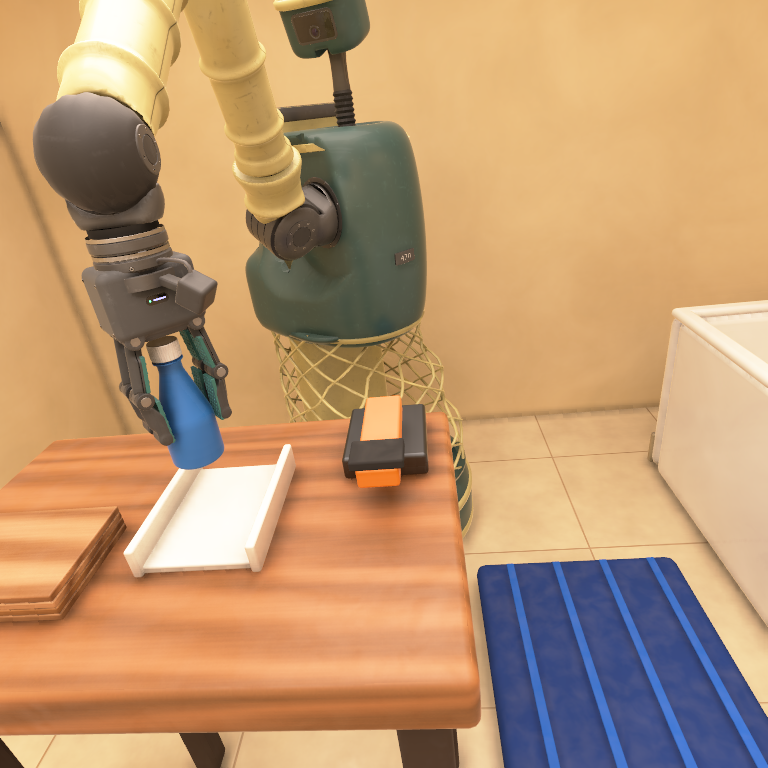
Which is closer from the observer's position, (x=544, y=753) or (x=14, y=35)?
(x=544, y=753)

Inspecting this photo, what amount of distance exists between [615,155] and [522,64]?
42.3 centimetres

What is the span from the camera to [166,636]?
440mm

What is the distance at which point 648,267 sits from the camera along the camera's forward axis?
185.1cm

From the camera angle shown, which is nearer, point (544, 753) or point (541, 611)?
point (544, 753)

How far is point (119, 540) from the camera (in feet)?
1.82

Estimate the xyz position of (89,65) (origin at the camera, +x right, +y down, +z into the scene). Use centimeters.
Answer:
(-22.7, -24.5, 39.4)

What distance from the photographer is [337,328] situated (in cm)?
124.3

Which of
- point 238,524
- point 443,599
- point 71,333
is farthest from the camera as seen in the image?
point 71,333

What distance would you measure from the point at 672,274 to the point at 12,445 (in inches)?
92.57

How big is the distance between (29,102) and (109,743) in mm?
1913

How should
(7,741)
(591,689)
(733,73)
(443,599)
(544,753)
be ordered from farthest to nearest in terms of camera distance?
(733,73), (7,741), (591,689), (544,753), (443,599)

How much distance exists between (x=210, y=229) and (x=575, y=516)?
5.243 feet

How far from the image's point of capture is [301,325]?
129.9 centimetres

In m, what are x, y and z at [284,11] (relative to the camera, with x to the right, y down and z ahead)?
(-0.195, -0.732, 1.004)

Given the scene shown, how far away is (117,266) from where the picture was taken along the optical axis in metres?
0.41

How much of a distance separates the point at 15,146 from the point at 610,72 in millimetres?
1987

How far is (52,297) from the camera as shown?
1907 millimetres

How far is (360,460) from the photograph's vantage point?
508mm

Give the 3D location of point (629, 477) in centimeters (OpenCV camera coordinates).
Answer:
(83.8, 31.9, 174.5)

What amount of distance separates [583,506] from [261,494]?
1348 millimetres

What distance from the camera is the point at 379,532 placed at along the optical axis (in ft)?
1.71
